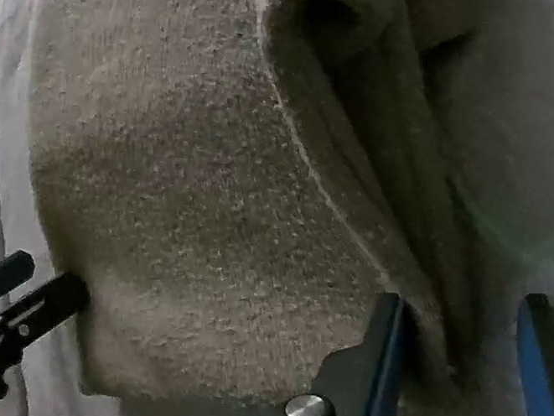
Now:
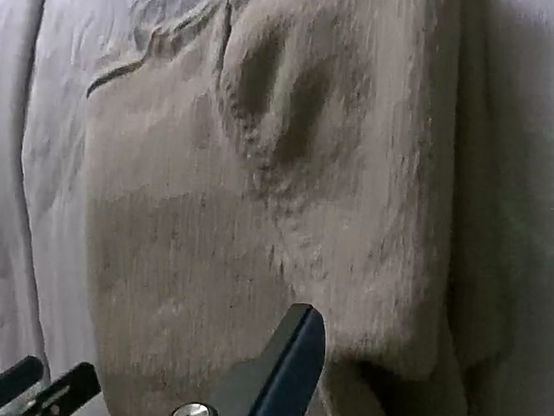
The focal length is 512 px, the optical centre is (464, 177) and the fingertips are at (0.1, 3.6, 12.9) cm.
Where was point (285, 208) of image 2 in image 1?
out of view
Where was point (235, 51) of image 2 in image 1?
out of view
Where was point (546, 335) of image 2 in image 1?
[513, 15]
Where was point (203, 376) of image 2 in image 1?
[128, 129]
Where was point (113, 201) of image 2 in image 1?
out of view
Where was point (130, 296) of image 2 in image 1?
[66, 72]
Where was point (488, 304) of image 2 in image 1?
out of view
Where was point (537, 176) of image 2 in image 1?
out of view
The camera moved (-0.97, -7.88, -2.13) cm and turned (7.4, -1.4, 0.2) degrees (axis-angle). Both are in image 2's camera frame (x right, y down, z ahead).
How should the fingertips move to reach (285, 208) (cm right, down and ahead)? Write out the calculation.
Same point in image 1: out of view, so can't triangulate
Depth ≈ 18.0 cm
Right of the camera ≈ -6.6 cm
Down from the camera ≈ 1.1 cm
From the fingertips = (right, down, depth) - fingertips = (-6.6, 1.1, 18.0) - (0.1, 3.6, 12.9) = (-6.7, -2.5, 5.1) cm
Between the fingers? no
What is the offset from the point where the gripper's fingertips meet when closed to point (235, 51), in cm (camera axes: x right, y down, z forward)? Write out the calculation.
Same point in image 1: out of view, so can't triangulate
Depth ≈ 20.1 cm
Right of the camera ≈ -9.9 cm
Down from the camera ≈ -5.5 cm
From the fingertips = (right, down, depth) - fingertips = (-9.9, -5.5, 20.1) - (0.1, 3.6, 12.9) = (-10.0, -9.1, 7.2) cm
Between the fingers? no
